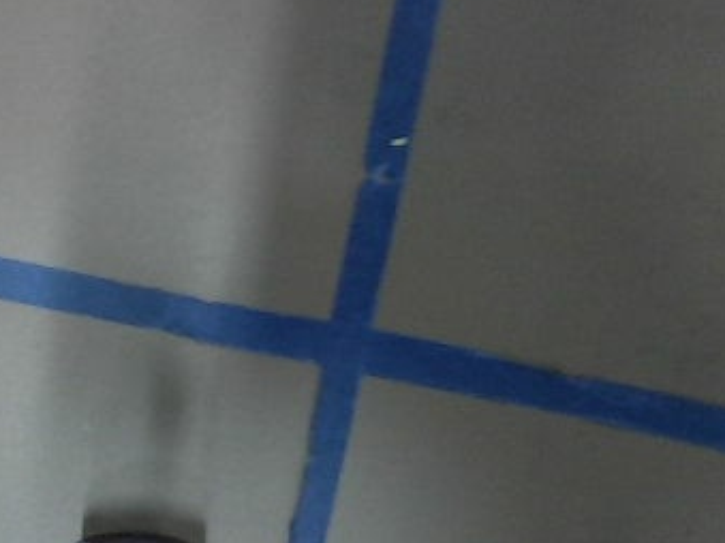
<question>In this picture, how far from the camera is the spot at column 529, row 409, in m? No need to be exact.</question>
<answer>0.24</answer>
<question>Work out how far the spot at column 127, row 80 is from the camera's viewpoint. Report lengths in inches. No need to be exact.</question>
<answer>9</answer>
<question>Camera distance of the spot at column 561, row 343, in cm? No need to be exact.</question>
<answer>23</answer>
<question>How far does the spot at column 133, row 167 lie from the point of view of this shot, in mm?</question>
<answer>225</answer>
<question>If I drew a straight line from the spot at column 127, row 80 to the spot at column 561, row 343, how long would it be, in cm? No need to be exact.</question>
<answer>12</answer>
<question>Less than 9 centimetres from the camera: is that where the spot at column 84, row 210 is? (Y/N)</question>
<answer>N</answer>
